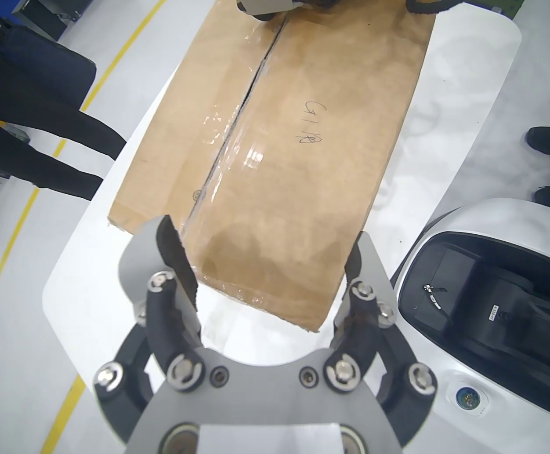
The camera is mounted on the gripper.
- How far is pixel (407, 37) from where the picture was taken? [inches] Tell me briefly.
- Close to 6.3 in.
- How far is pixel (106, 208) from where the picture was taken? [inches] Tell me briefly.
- Close to 17.2 in.
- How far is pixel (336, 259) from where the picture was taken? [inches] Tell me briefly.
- Close to 5.7 in.
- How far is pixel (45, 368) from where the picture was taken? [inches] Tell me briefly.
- Close to 45.2 in.
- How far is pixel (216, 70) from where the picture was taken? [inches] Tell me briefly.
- Close to 7.9 in.
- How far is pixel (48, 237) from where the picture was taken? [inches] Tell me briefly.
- Close to 52.6 in.
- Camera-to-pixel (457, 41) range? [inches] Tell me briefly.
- It's roughly 12.4 in from the lens.
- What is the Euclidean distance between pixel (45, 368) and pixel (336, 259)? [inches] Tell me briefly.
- Close to 80.4 in.
